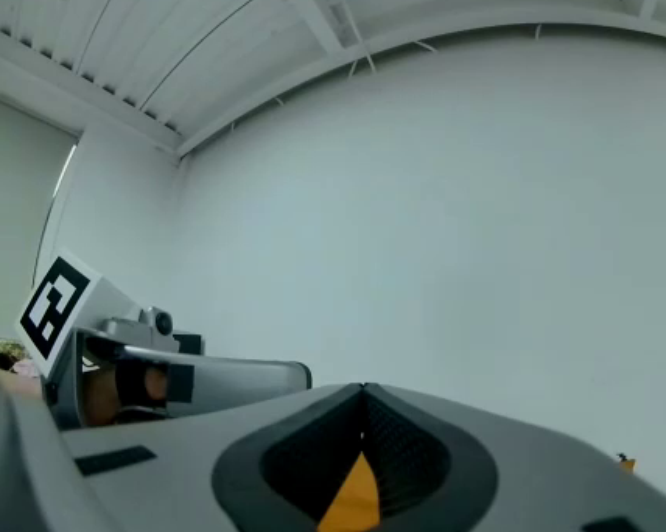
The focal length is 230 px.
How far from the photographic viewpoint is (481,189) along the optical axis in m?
0.776

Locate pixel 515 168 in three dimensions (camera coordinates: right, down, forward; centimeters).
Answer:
(70.4, -39.4, 71.4)

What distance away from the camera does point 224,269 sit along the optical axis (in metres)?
1.465

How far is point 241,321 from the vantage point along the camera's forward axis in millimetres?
1292

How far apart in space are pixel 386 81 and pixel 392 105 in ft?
0.734

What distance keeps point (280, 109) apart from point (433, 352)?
72.88 inches

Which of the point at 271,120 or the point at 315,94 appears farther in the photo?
the point at 271,120

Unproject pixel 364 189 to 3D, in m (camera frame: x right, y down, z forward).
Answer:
(0.142, -0.359, 1.048)

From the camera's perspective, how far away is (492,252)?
718 millimetres

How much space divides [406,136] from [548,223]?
727 mm

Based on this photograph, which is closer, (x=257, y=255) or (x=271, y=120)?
(x=257, y=255)

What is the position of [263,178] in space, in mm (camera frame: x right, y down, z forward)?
(-452, -563, 1457)

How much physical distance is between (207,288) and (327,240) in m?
0.980

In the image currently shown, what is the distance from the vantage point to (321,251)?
3.606ft

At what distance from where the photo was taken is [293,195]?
50.36 inches

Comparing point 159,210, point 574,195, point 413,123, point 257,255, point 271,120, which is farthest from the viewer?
point 159,210

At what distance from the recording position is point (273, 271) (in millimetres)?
1236

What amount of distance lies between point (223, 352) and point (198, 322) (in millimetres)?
357

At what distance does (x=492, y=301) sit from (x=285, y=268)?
0.944 m

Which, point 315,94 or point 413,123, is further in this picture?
point 315,94

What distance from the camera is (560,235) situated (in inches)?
23.35

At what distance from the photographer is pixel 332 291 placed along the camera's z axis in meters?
1.024

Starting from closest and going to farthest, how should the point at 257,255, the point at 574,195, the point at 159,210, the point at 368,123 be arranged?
the point at 574,195 → the point at 368,123 → the point at 257,255 → the point at 159,210
